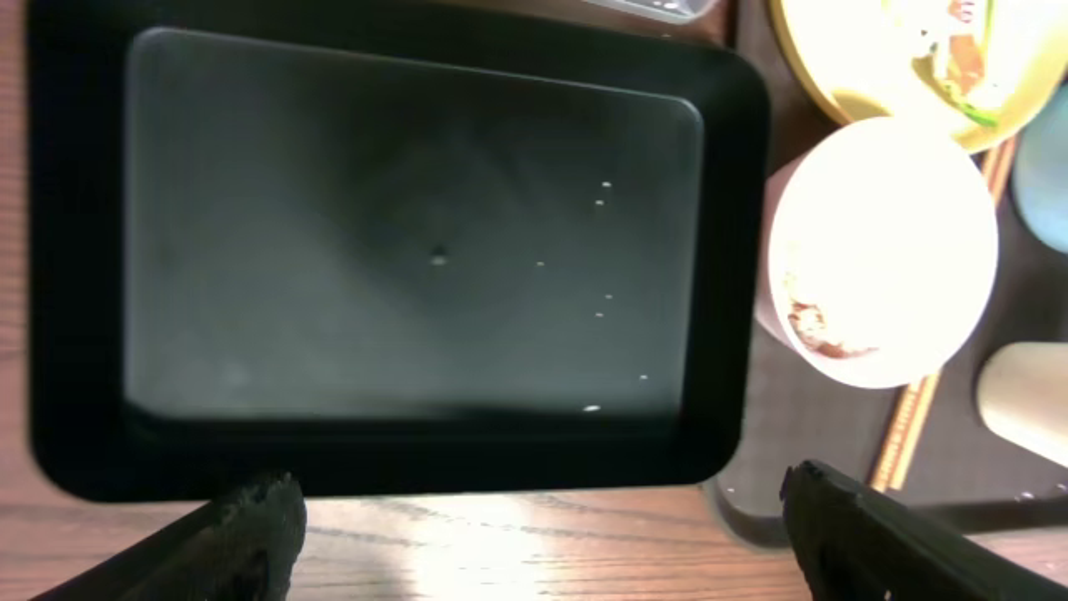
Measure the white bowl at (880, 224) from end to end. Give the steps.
True span ~ 12.2 cm
Opposite edges: (868, 386), (889, 118)
Apparent span = sqrt((889 - 868)**2 + (386 - 118)**2) = 269 px
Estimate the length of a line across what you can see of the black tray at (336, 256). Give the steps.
True span ~ 27.2 cm
Opposite edges: (32, 250), (755, 250)
Apparent span = 755 - 32 = 723 px
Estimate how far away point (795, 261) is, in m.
0.267
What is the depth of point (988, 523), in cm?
32.1
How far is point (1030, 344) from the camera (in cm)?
30.7
